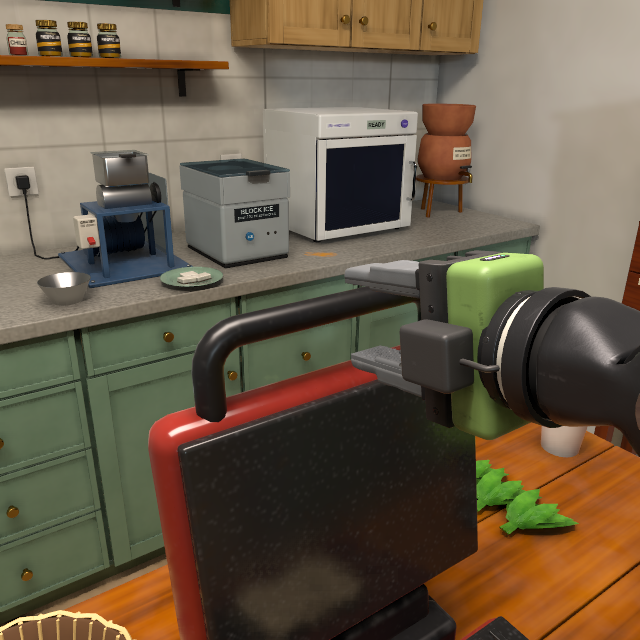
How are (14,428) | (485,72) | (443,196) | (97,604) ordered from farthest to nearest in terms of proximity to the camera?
(443,196)
(485,72)
(14,428)
(97,604)

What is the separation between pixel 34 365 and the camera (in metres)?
1.419

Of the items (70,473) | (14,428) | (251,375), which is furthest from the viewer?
(251,375)

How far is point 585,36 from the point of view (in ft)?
6.738

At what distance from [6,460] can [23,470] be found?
0.161 feet

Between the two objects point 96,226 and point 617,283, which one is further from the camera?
point 617,283

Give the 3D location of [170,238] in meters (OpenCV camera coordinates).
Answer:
(-0.425, -0.232, 1.694)

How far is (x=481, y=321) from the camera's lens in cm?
30.3

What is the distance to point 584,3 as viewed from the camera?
2.033 m

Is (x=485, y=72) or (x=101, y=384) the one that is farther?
(x=485, y=72)

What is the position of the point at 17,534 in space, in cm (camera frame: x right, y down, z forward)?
(-77.3, 54.8, 152.4)

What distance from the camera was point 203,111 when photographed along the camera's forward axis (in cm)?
208.1

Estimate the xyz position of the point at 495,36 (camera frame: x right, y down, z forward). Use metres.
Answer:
(0.691, -1.117, 2.348)

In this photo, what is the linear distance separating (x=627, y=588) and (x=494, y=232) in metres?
1.698

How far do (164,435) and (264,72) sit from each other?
6.625 ft

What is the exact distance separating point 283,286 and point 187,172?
0.474 metres

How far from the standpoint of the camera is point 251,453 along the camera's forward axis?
1.362 ft

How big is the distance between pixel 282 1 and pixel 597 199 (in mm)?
1276

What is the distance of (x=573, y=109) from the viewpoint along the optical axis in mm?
2143

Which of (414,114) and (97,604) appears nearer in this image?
(97,604)

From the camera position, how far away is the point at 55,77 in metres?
1.791

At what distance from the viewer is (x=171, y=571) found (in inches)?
16.72

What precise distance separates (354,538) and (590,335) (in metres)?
0.297
